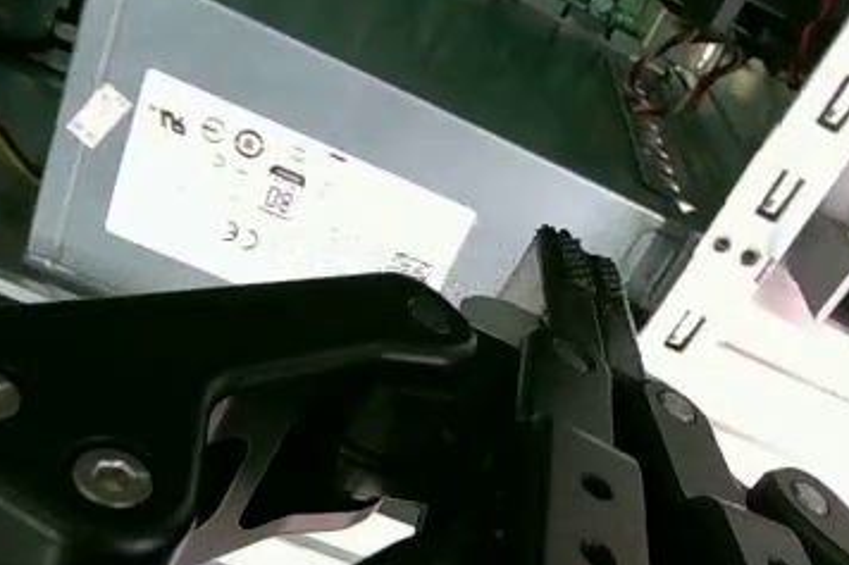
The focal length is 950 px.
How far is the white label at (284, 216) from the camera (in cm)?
21.5
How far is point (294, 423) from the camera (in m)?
0.103
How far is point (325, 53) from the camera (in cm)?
20.1
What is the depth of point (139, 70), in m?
0.203
